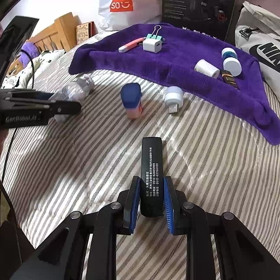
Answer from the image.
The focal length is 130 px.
is the bed at pixel (213, 172) closer than 5 cm to the camera no
Straight-line distance, the point at (71, 103) to the point at (123, 50)? Round it. 17 cm
distance from camera to the point at (209, 114)? Round it. 15 cm
Does the camera see the point at (123, 50) at a greater distance than the point at (238, 124)? yes
How far does the point at (47, 191) lie from the point of view of this shot? Round it. 13 cm
Now find how far the bed at pixel (213, 172) is from the point at (174, 152). Round it. 5 cm
distance camera the point at (71, 103)
Round it. 16 cm
